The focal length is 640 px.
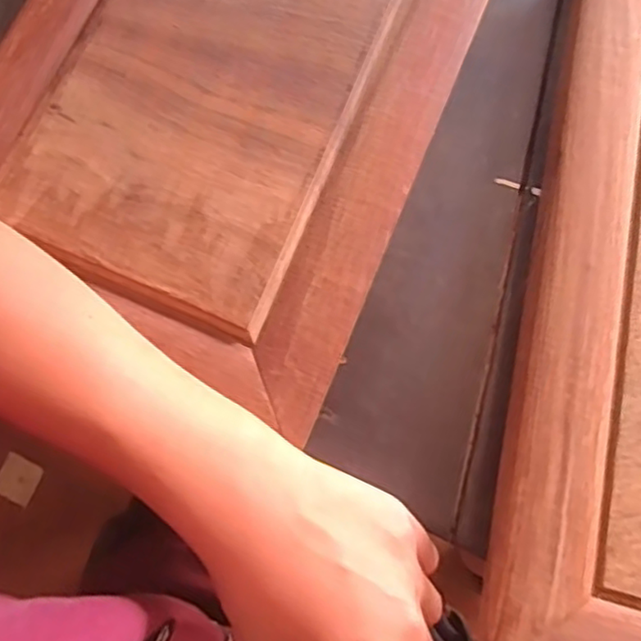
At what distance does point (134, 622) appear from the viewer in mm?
268

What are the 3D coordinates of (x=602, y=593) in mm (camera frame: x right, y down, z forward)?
(116, 109, 298)

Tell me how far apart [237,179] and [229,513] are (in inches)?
6.00

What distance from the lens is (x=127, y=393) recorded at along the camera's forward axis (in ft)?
0.884

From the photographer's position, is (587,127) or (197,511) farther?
(587,127)

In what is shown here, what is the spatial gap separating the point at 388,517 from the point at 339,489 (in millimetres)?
27

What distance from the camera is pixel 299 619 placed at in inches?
10.78

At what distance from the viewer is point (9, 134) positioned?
323mm

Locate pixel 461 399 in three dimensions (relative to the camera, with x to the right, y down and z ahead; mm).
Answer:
(68, 35, 329)

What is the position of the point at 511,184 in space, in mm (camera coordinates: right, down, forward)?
(104, -76, 346)

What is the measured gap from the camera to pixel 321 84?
32.2 cm

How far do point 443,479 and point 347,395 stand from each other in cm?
5.8

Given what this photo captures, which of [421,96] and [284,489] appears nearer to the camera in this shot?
[284,489]

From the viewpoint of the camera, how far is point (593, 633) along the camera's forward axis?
0.959 feet

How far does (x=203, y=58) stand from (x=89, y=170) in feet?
0.281

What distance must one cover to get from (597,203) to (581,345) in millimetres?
71

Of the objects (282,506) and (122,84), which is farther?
(122,84)

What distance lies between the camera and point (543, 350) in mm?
308

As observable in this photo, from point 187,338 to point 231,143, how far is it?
100mm

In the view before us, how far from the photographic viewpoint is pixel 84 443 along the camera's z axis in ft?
0.859

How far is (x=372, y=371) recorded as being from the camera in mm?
335
